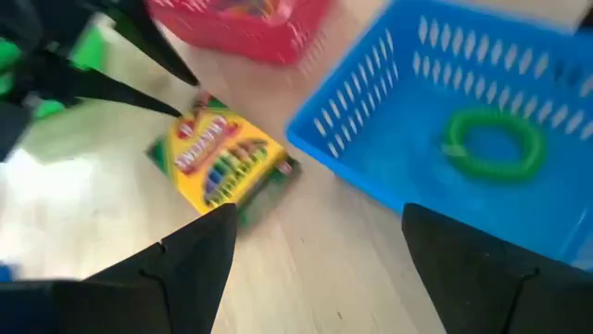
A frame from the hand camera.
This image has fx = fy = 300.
Does the red basket located at (272,41) lie on the left-hand or right-hand side of the gripper? Use a full sentence. -> Relative to the gripper, the red basket located at (272,41) is on the left.
How far forward of the tool tip is the blue basket located at (443,58), along the tool axis? Use a full sentence. -> The along-axis distance from the fingertips to the blue basket located at (443,58) works out to 11 centimetres.
To grab the blue basket located at (443,58), do I steer left or right? Use a full sentence. -> The blue basket located at (443,58) lies to the gripper's right.
tcp to the red basket located at (272,41) along the approach axis, how far
Use a full sentence. -> The remaining forward travel before the fingers are even with the red basket located at (272,41) is 14 centimetres.
